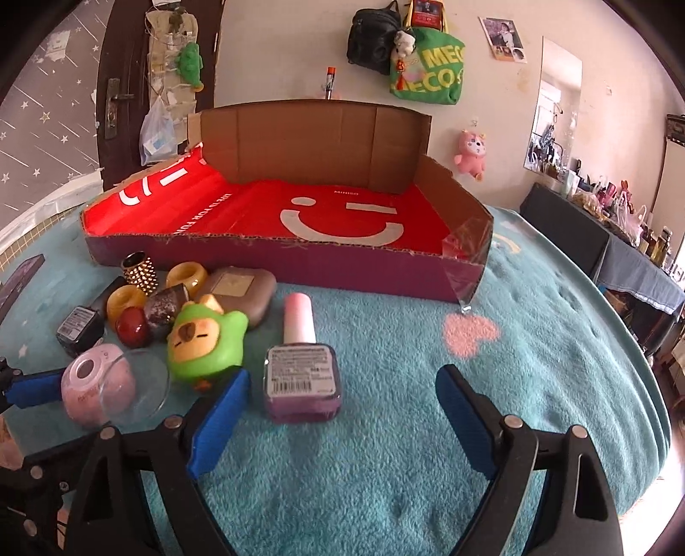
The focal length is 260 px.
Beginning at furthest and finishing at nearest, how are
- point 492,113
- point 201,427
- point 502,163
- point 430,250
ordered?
point 502,163, point 492,113, point 430,250, point 201,427

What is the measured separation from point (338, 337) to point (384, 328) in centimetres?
3.0

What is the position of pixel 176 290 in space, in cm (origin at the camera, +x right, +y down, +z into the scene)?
(-10.1, -0.4, 13.6)

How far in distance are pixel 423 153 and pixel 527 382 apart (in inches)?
12.64

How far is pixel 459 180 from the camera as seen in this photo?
1.186m

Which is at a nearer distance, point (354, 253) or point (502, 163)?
point (354, 253)

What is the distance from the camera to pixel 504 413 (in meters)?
0.114

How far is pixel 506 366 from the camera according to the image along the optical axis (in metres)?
0.141

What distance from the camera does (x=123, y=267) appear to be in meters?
0.143

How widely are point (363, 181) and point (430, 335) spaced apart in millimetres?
295

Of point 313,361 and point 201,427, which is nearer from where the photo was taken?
point 201,427

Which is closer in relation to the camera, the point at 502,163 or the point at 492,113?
the point at 492,113

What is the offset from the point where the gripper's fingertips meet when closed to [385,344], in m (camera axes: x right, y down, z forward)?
(0.024, -0.009, 0.022)

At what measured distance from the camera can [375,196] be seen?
364mm

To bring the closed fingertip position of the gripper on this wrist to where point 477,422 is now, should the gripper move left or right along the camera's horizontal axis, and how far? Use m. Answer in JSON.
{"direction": "right", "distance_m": 0.043}

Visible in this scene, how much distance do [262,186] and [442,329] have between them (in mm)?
320

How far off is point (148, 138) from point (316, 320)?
1150mm

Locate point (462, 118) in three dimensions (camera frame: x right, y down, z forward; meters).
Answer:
(0.586, -0.880, 0.974)

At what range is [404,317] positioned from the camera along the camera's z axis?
6.76 inches

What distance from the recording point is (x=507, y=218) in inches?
16.33

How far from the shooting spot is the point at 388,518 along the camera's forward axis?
0.076 m

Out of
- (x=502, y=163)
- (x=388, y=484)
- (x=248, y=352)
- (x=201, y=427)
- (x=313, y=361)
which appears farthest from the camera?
(x=502, y=163)

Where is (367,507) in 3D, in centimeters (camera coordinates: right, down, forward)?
(1.0, 8.5, 8.0)

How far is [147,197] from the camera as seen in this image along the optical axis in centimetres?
24.6

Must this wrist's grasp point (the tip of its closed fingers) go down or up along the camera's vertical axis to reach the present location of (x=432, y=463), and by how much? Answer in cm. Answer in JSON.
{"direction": "down", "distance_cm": 3.9}

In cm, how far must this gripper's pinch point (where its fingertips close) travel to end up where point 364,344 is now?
2.6

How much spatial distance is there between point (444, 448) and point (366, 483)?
4.0cm
